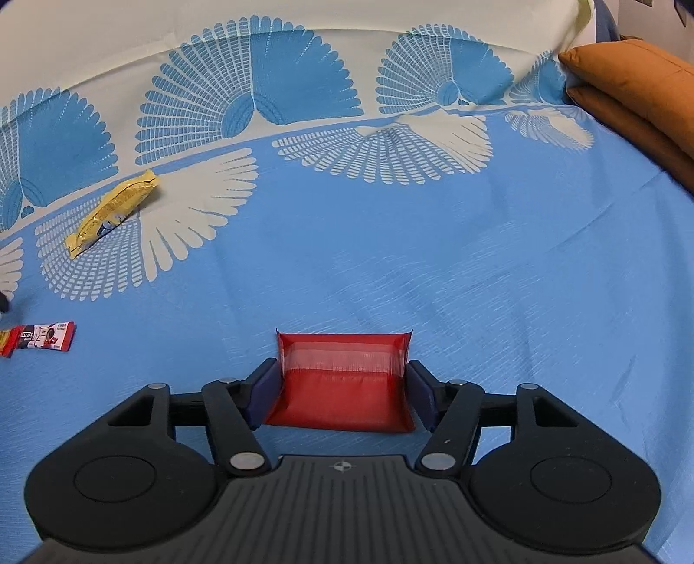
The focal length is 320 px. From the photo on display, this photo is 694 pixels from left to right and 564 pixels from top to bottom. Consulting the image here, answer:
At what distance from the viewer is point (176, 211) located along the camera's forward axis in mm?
258

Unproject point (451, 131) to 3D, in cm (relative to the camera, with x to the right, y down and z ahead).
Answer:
(12.7, -18.9, 33.8)

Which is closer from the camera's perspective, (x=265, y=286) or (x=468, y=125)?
(x=265, y=286)

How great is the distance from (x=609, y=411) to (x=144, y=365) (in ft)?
0.887

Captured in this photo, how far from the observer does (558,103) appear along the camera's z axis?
0.509m

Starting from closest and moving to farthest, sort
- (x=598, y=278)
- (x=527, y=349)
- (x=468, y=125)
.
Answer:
1. (x=527, y=349)
2. (x=598, y=278)
3. (x=468, y=125)

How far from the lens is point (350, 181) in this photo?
0.272 meters

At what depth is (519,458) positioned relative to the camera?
5.2 cm

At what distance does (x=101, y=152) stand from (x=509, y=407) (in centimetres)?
40.0

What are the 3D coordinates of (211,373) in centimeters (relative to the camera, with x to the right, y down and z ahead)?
(-7.1, 4.4, 16.0)

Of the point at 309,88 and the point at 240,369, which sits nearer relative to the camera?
the point at 240,369

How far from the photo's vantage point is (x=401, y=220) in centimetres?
23.4

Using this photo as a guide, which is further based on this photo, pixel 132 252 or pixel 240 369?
pixel 132 252

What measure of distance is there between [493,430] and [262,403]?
97 mm

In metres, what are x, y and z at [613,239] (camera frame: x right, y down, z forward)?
(0.247, -0.046, 0.219)

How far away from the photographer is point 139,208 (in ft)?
0.866

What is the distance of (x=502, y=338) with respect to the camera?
16.6cm

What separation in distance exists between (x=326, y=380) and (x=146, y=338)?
0.123 m

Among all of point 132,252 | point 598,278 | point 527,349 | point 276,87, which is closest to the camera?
point 527,349

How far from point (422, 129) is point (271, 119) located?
17.4 centimetres

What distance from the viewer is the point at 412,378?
118mm

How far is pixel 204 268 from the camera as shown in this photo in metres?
0.211

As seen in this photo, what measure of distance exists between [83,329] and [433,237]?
26.3 cm
